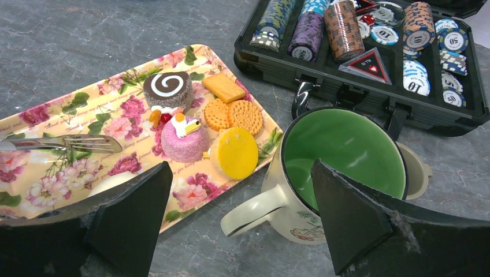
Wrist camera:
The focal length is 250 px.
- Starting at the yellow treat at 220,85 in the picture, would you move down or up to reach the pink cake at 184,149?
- down
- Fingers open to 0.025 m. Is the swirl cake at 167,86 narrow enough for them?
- no
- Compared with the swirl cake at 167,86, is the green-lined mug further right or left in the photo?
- right
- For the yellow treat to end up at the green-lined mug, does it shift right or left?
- right
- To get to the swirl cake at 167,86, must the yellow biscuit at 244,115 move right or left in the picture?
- left
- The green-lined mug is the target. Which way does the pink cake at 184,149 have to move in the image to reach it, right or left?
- right
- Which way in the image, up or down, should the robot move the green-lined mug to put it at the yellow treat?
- up
